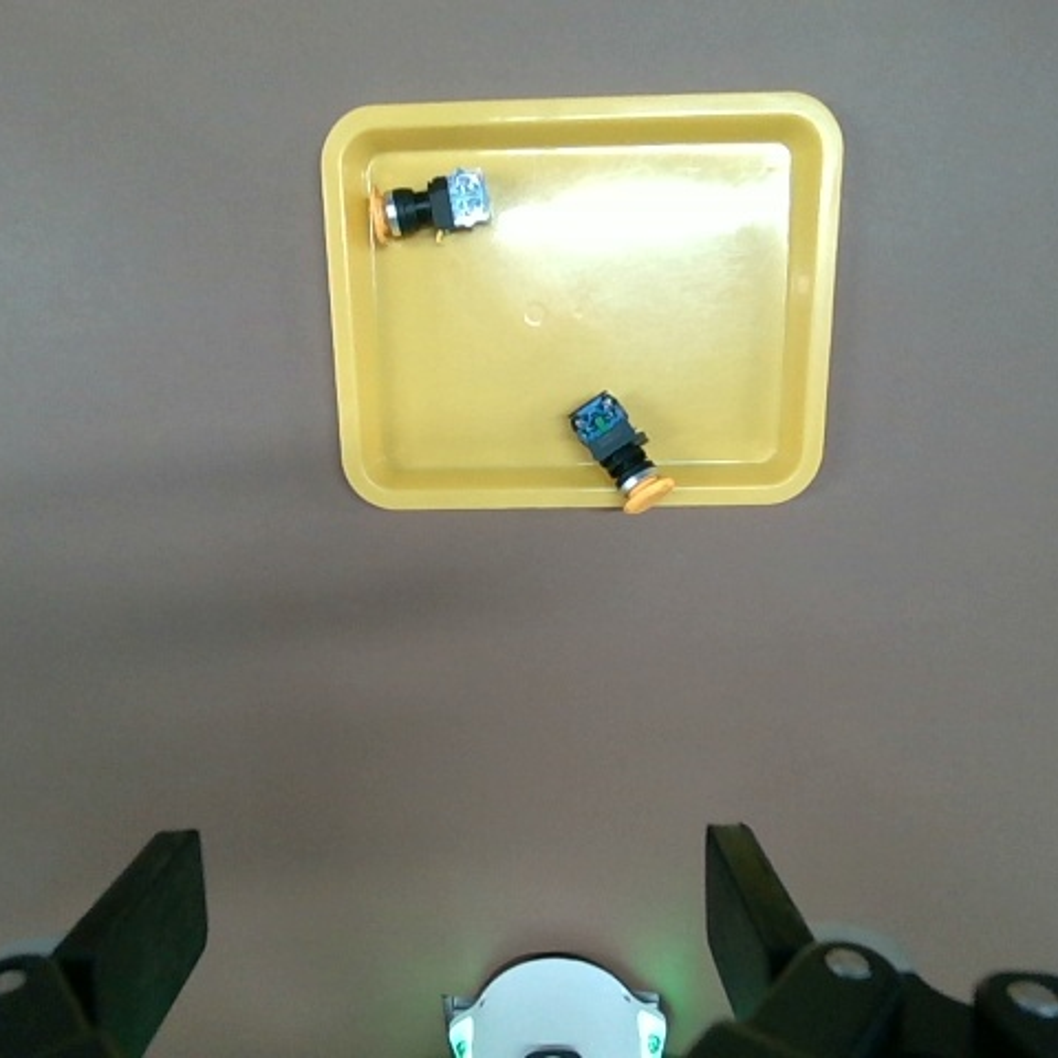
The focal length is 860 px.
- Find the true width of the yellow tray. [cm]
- 33.1 centimeters
